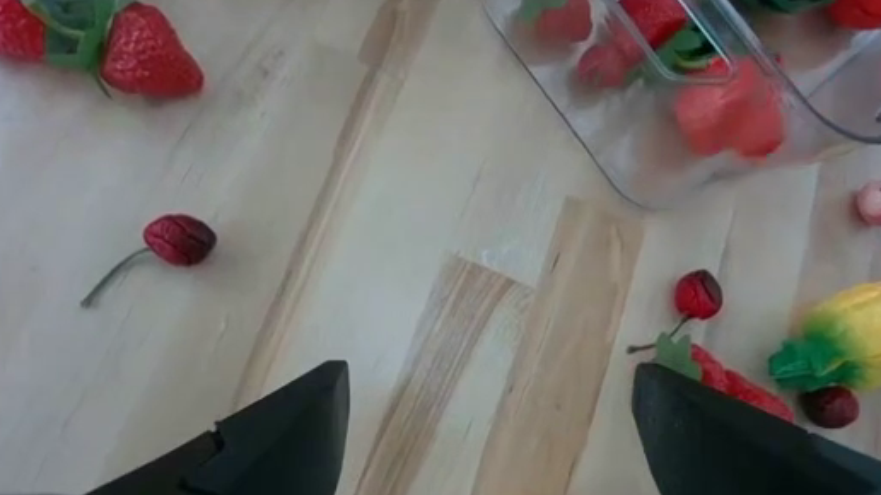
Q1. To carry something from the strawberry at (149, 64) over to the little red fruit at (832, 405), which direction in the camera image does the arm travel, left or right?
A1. Right

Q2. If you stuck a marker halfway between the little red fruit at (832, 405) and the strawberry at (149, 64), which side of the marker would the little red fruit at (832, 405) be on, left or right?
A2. Right

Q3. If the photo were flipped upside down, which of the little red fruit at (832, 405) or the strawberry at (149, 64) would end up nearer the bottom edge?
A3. The strawberry

